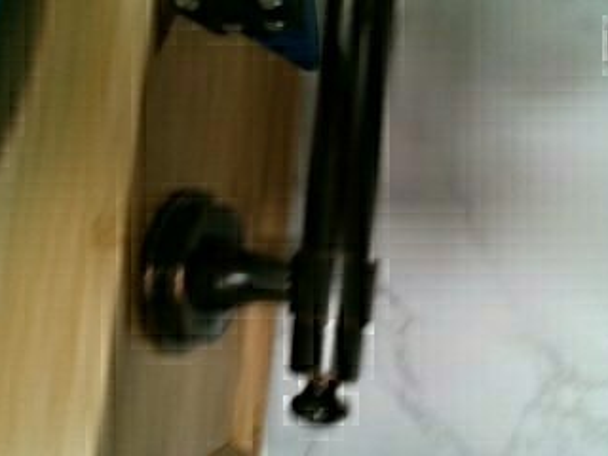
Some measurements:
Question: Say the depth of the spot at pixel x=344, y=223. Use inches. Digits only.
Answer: 6.6

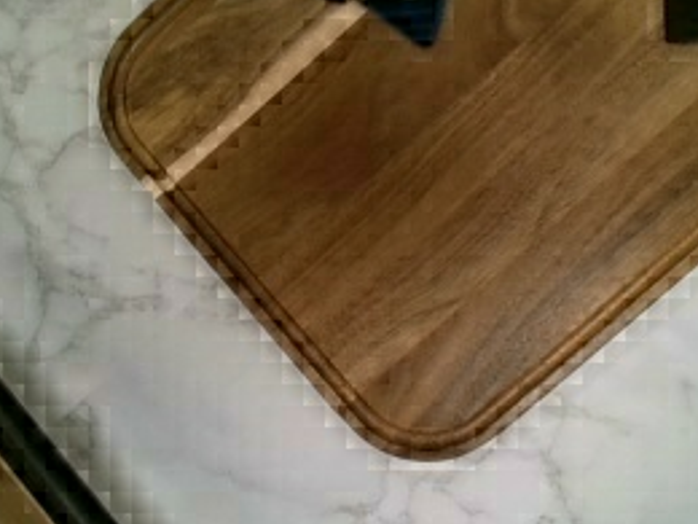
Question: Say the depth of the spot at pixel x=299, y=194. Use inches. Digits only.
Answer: 18.3

